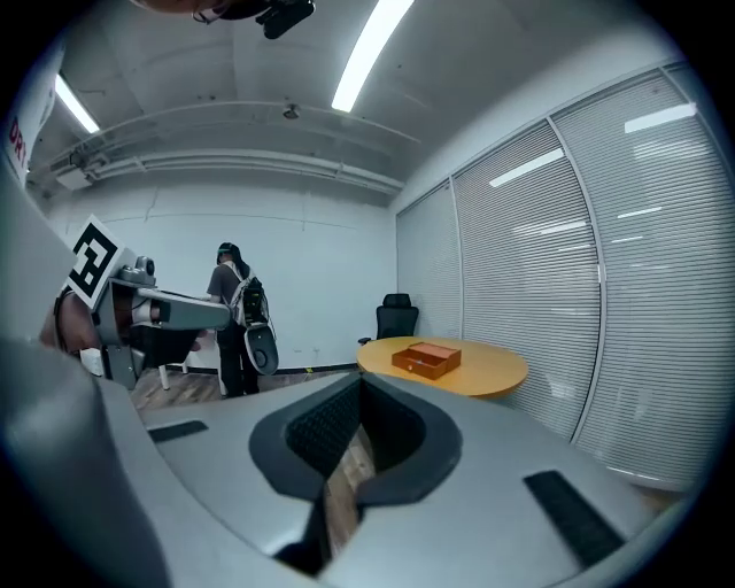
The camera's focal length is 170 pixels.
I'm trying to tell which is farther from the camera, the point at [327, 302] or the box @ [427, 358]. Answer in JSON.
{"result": "point at [327, 302]"}
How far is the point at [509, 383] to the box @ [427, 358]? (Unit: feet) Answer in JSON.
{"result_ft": 1.3}
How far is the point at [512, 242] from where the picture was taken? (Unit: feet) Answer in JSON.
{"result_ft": 3.5}
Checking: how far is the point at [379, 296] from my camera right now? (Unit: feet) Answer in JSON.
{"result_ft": 9.0}
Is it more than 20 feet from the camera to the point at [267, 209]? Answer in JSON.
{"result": false}
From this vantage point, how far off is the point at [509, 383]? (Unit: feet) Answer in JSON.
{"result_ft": 1.8}
